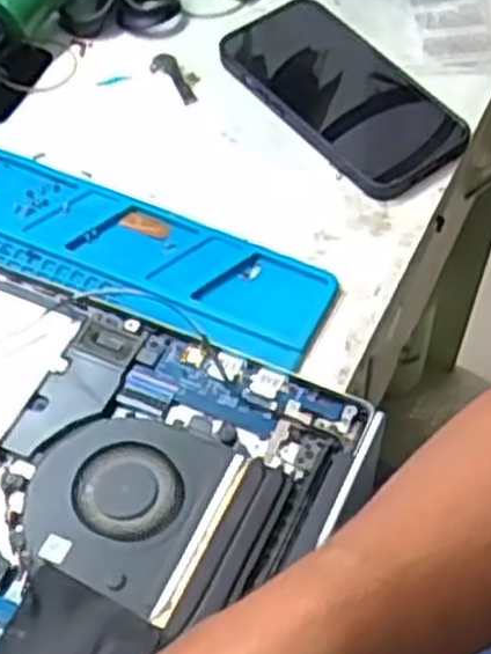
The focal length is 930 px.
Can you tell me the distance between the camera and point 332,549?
304mm

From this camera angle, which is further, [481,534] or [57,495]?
[57,495]

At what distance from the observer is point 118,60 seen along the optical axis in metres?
0.58

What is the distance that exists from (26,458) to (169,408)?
6.7 centimetres

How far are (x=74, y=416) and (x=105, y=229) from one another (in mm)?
116

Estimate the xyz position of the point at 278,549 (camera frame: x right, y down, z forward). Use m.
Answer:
(0.014, 0.095, 0.390)

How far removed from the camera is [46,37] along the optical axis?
0.60 m

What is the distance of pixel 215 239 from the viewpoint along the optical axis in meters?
0.49

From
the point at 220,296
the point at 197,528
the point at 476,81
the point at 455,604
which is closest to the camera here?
the point at 455,604

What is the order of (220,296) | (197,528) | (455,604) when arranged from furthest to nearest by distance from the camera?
(220,296) → (197,528) → (455,604)

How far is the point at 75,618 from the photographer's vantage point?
1.197ft

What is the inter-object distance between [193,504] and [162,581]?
1.44 inches

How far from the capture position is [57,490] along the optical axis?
0.40 metres

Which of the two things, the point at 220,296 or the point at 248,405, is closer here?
the point at 248,405

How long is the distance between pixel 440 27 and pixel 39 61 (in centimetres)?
24.5

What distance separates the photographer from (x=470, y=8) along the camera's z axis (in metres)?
0.59

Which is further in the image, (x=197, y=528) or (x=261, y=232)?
(x=261, y=232)

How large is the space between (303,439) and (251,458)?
0.084ft

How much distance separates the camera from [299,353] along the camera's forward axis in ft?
1.47

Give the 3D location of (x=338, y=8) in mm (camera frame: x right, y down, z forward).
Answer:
(60, -197, 595)

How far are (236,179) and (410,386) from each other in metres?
0.78

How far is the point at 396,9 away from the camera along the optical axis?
600 mm

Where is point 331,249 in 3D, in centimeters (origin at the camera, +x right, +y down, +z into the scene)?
(4.6, -4.0, 49.2)
